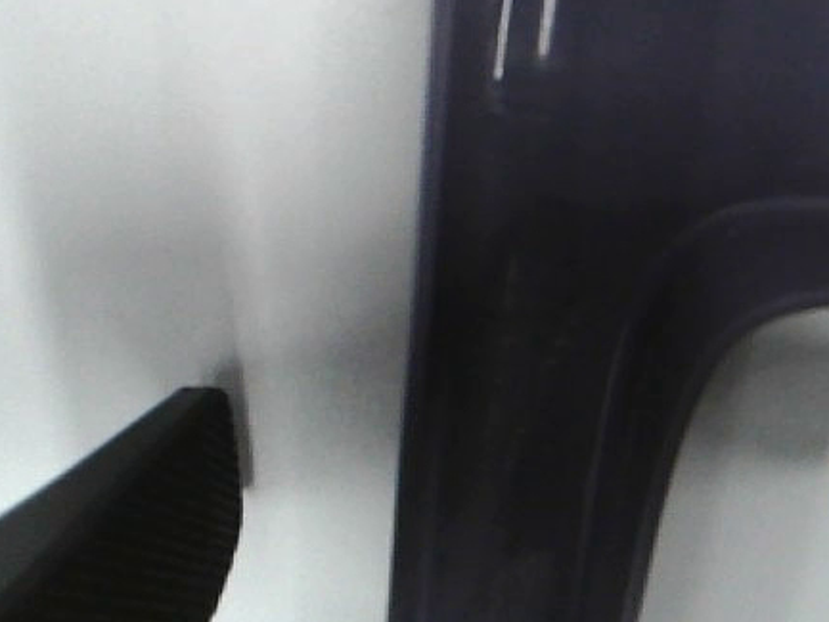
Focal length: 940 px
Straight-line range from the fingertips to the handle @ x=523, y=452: 0.3 cm.
